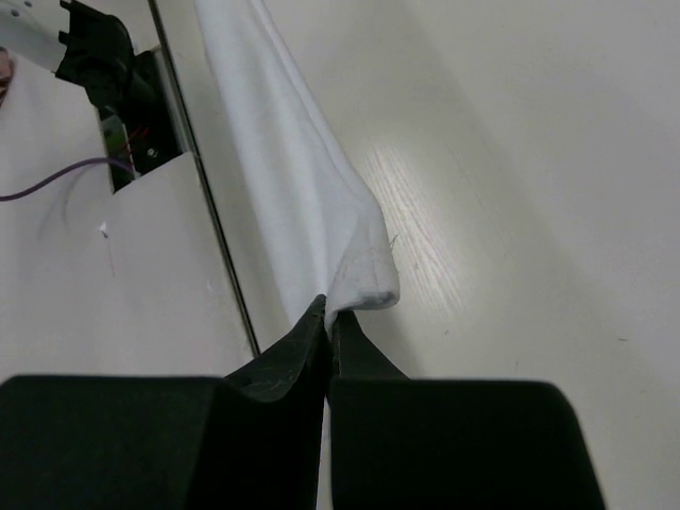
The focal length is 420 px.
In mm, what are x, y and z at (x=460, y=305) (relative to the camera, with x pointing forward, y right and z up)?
(429, 114, -55)

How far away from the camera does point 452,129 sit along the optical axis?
0.484m

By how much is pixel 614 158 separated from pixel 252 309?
427 millimetres

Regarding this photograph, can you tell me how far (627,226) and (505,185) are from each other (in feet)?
0.409

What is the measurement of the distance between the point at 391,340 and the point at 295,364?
0.361 metres

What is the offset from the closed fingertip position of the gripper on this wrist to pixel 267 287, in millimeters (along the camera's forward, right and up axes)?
(337, -90, -22)

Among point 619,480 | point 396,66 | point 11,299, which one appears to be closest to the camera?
point 619,480

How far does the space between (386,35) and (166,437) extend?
23.46 inches

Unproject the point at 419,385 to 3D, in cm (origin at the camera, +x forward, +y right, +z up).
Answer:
(3.4, 0.6, -1.1)

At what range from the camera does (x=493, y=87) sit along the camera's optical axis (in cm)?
48.7

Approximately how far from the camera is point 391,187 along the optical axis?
0.482m

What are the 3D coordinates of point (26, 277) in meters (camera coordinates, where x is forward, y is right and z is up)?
(0.572, -0.449, -0.036)

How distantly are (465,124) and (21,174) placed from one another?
2.136 ft

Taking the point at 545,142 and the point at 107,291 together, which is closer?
the point at 545,142

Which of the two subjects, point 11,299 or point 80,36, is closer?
point 80,36

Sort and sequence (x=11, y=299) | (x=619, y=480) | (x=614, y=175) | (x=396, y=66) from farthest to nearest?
(x=11, y=299)
(x=396, y=66)
(x=614, y=175)
(x=619, y=480)

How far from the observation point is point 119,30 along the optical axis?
1.641 feet

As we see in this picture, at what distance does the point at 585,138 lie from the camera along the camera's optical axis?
44.5cm

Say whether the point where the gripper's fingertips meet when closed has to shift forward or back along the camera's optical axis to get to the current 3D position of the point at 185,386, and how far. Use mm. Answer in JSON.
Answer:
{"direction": "back", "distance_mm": 115}

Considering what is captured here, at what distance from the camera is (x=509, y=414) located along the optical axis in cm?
3.2

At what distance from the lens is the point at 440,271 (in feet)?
1.453

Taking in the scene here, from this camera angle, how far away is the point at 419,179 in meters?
0.476

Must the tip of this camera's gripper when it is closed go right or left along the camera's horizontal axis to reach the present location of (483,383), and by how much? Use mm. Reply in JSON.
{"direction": "right", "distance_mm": 17}

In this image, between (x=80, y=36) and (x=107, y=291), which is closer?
(x=80, y=36)

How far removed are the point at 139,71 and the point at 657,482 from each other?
2.586 feet

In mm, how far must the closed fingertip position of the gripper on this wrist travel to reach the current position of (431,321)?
302

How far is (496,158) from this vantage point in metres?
0.462
